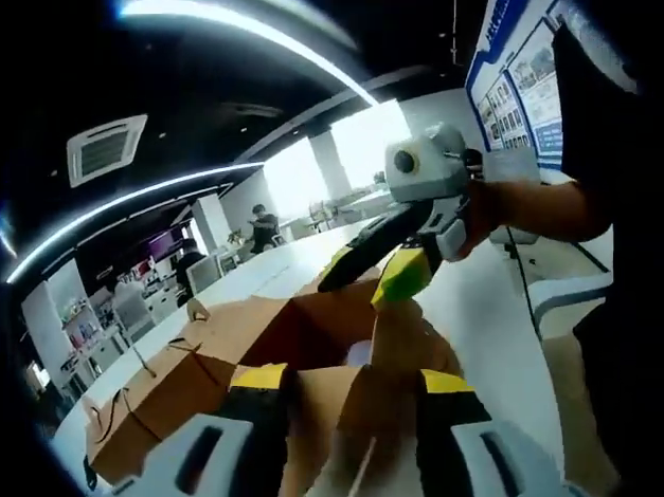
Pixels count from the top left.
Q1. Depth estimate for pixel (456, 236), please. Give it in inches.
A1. Roughly 6.1 in from the viewpoint.

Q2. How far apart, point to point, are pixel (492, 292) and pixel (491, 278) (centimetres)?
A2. Close to 3.4 cm.

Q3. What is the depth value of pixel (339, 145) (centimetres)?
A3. Roughly 447.7 cm from the viewpoint.

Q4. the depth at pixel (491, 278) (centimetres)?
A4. It's 24.0 cm away.

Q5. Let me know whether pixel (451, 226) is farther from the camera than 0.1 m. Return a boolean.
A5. True

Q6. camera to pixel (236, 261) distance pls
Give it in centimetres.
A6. Looks like 412.5 cm.

